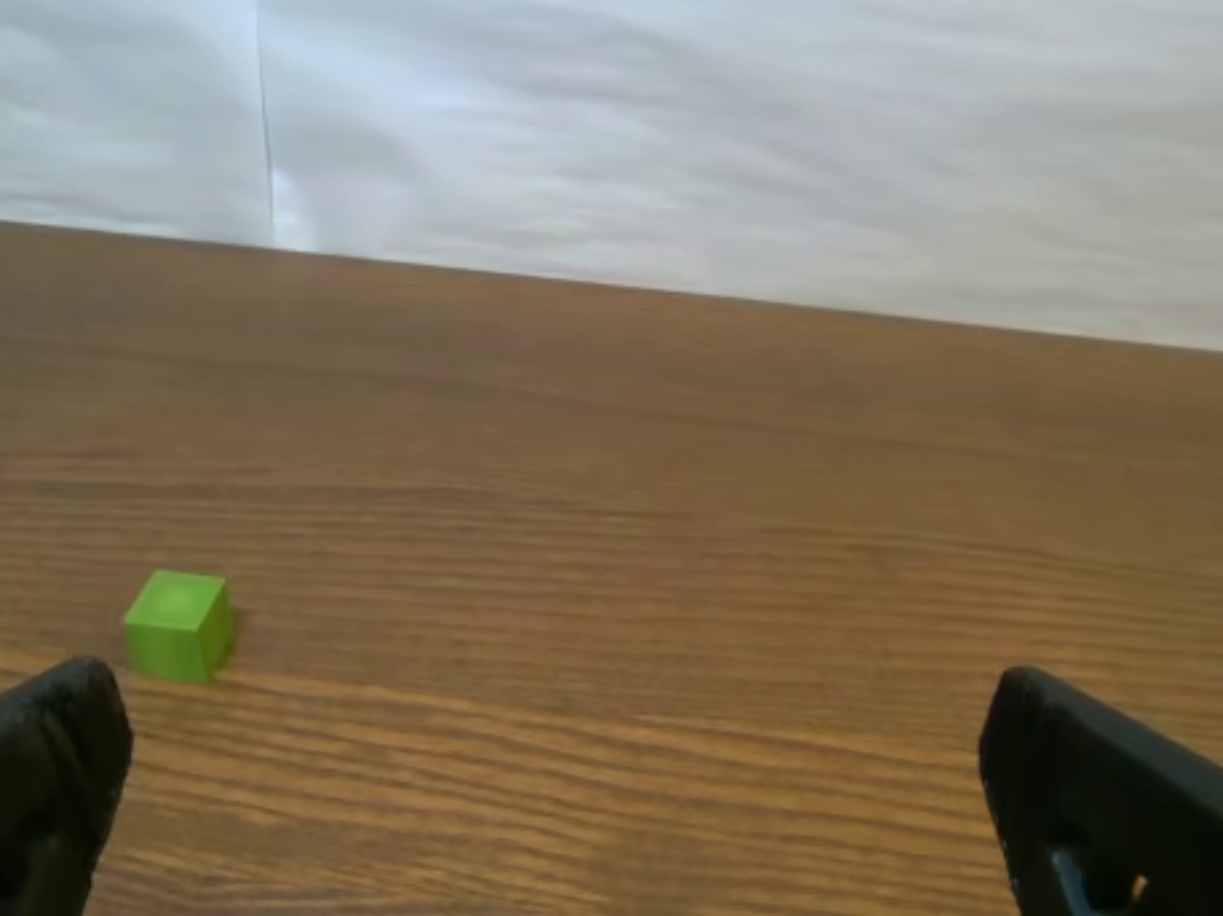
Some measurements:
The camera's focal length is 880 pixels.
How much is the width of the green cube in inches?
Approximately 1.4 in.
